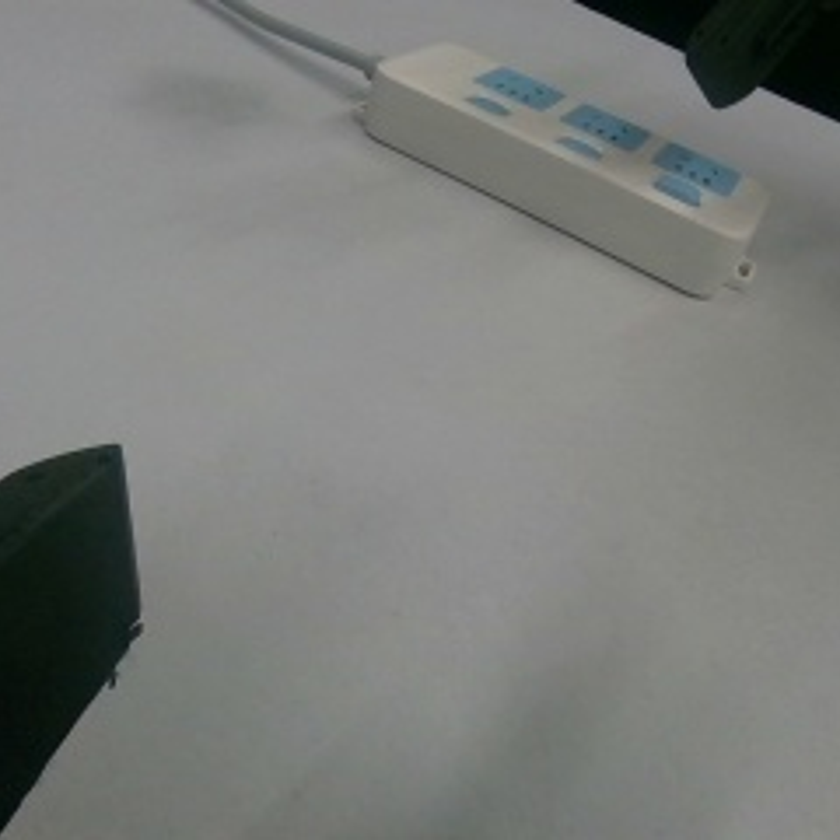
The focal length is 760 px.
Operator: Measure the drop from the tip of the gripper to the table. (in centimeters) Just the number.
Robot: 6.3
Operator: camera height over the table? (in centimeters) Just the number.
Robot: 14.3
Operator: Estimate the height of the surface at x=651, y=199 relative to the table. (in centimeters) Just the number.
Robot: 2.7
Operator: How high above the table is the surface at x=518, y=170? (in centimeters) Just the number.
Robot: 1.5
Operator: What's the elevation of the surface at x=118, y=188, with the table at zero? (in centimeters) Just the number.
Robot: 0.0
